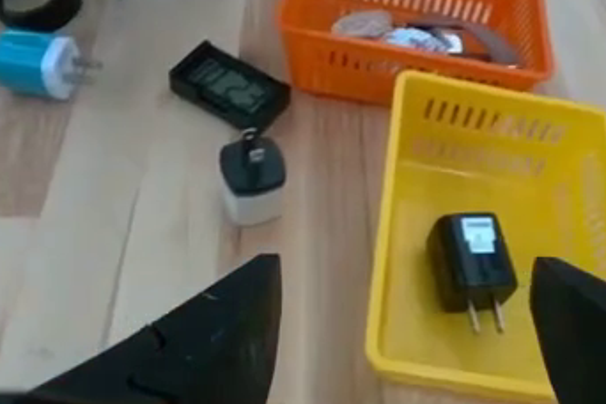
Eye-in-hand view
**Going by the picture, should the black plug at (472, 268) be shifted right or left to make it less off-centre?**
left

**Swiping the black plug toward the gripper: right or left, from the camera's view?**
left

